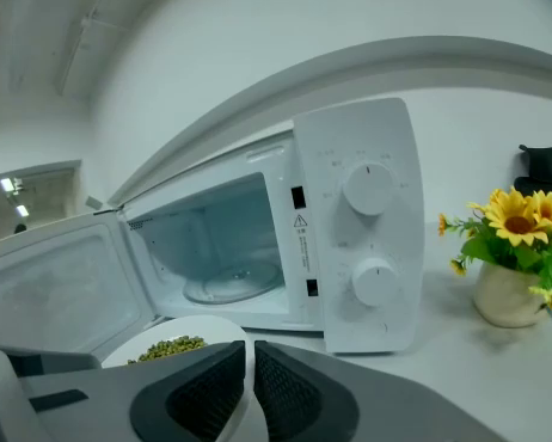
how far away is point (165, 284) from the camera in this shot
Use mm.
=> About 332 millimeters.
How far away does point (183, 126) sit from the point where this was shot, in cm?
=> About 96.6 centimeters.
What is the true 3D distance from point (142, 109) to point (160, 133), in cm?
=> About 34.9 centimeters.
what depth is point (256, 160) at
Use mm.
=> About 192 millimeters.
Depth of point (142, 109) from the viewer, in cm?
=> About 108.7 centimeters.
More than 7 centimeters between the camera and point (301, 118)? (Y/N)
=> Y.
